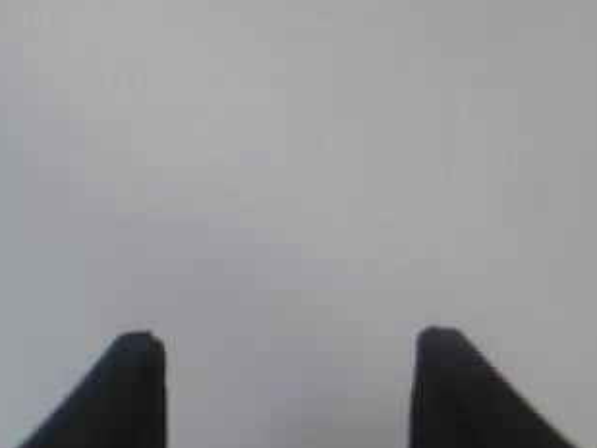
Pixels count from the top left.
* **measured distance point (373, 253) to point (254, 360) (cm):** 6.4
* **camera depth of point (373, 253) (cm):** 38.6
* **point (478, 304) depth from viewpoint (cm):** 39.0
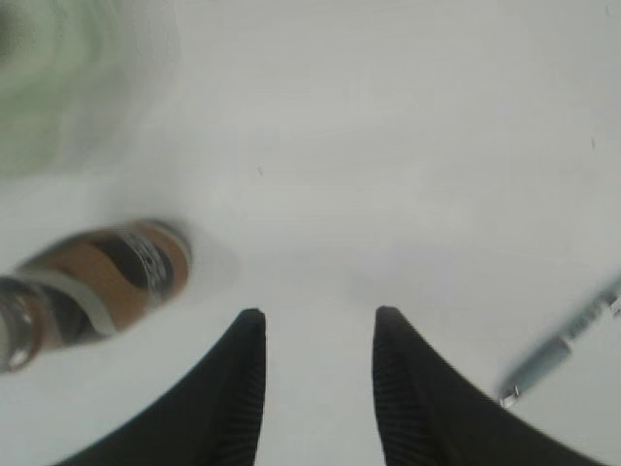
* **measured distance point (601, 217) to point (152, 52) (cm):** 28.9
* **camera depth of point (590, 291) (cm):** 28.5
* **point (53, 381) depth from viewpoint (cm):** 31.3
